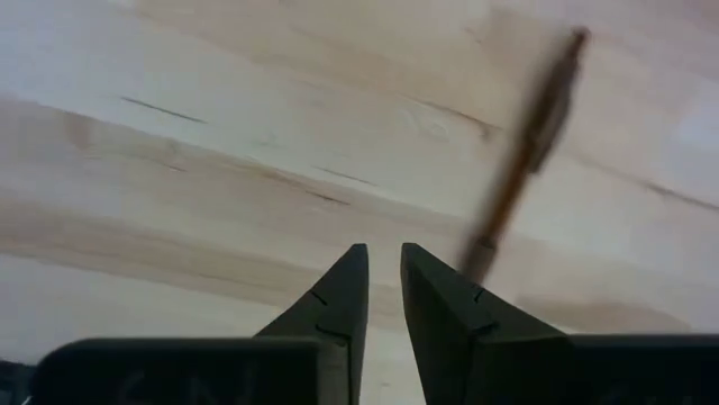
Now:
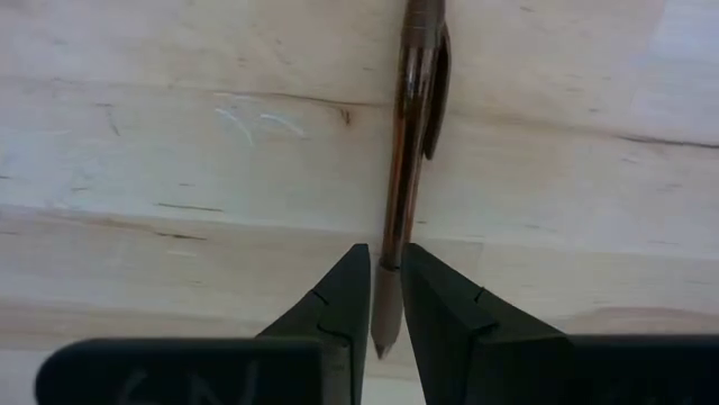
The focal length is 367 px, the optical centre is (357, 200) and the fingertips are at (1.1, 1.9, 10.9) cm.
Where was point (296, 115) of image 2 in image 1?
[454, 126]
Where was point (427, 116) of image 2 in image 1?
[547, 145]
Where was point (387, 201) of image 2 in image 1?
[492, 200]
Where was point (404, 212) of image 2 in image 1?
[507, 208]
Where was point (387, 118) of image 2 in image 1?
[511, 142]
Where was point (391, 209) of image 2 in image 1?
[497, 205]
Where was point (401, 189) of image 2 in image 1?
[508, 193]
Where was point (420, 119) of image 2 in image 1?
[540, 147]
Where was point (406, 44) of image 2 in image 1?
[549, 97]
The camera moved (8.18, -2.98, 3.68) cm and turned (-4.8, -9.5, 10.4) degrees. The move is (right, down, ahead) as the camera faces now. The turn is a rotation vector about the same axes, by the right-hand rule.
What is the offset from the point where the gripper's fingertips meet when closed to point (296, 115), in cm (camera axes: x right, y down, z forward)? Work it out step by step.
Same point in image 1: (454, 126)
Lens distortion: small
With the camera's turn undone = (454, 126) rotated by (4.8, 9.5, -10.4) degrees = (506, 65)
Shift in x = 506 - 296 = 210 px
Pixels from centre = 506 - 357 = 149 px
Depth = (focal length * move right - pixels from centre * move ahead) / shift = (367 * 8.18 - 149 * 3.68) / 210 = (3002.06 - 548.32) / 210 = 2453.74 / 210 = 11.7 cm
Right of the camera = (x - centre x) * depth / focal length = (296 - 357) * 11.7 / 367 = -1.9 cm
Down from the camera = (y - centre y) * depth / focal length = (115 - 200) * 11.7 / 367 = -2.7 cm
Offset = (right, down, depth) - fingertips = (-1.9, -2.7, 11.7) - (1.1, 1.9, 10.9) = (-3.0, -4.6, 0.8) cm
If I closed now, would that point be between the fingertips? no
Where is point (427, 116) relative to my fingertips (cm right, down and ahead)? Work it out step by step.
Same point in image 1: (547, 145)
Lens distortion: small
With the camera's turn undone = (547, 145) rotated by (4.8, 9.5, -10.4) degrees = (619, 61)
Shift in x = 619 - 427 = 192 px
Pixels from centre = 619 - 357 = 262 px
Depth = (focal length * move right - pixels from centre * move ahead) / shift = (367 * 8.18 - 262 * 3.68) / 192 = (3002.06 - 964.16) / 192 = 2037.9 / 192 = 10.6 cm
Right of the camera = (x - centre x) * depth / focal length = (427 - 357) * 10.6 / 367 = 2.0 cm
Down from the camera = (y - centre y) * depth / focal length = (116 - 200) * 10.6 / 367 = -2.4 cm
Offset = (right, down, depth) - fingertips = (2.0, -2.4, 10.6) - (1.1, 1.9, 10.9) = (0.9, -4.3, -0.3) cm
If I closed now, would that point be between the fingertips? no
